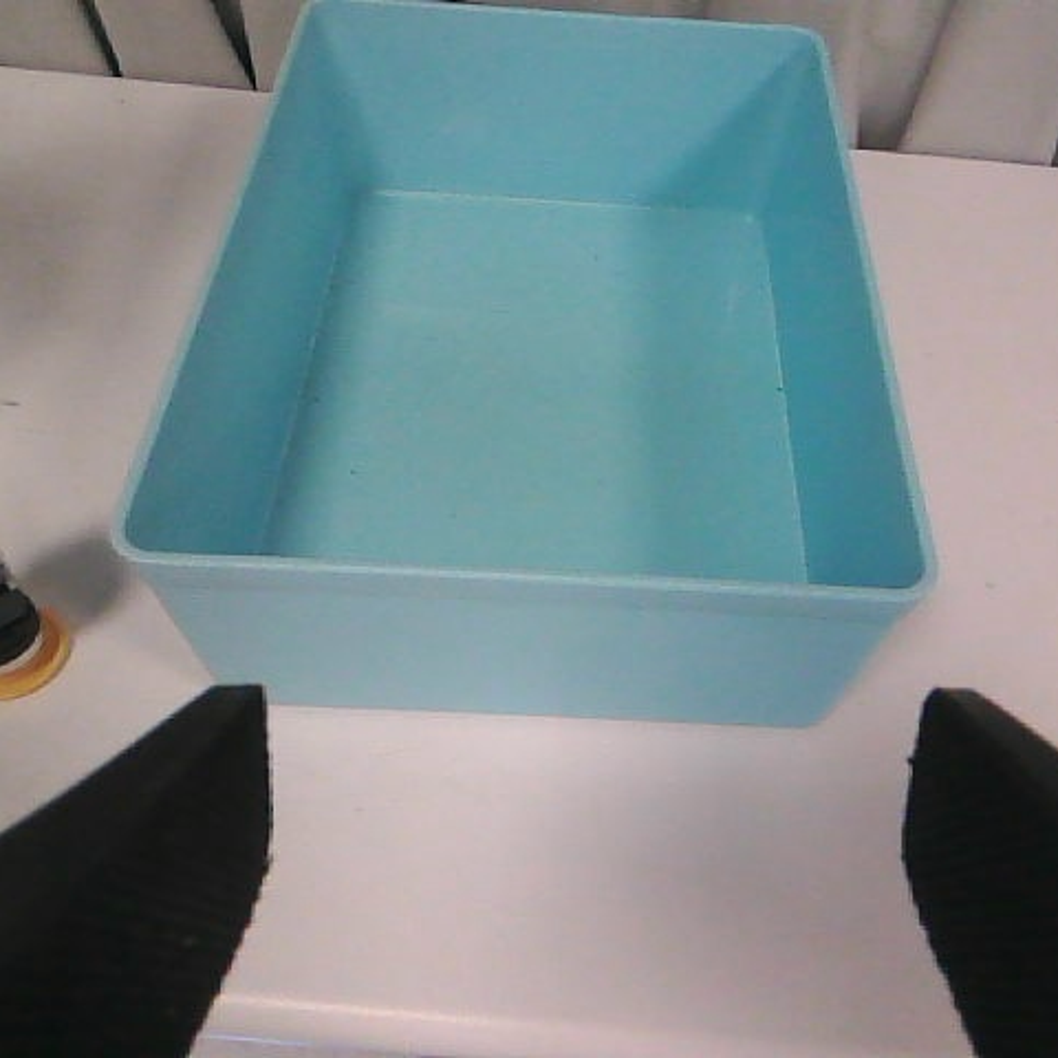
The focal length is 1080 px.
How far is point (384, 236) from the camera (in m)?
0.542
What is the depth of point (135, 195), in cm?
55.2
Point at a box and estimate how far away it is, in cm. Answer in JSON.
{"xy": [525, 430], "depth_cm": 47.4}
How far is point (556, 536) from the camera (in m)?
0.443
